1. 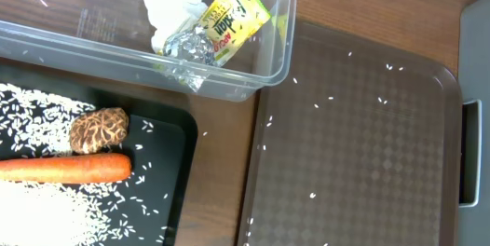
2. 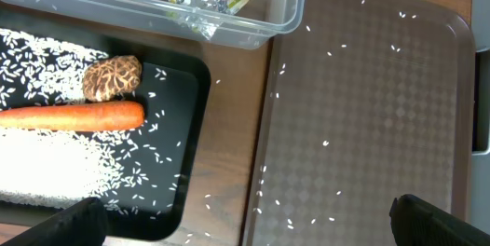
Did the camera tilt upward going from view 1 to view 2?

no

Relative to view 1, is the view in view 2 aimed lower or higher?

lower

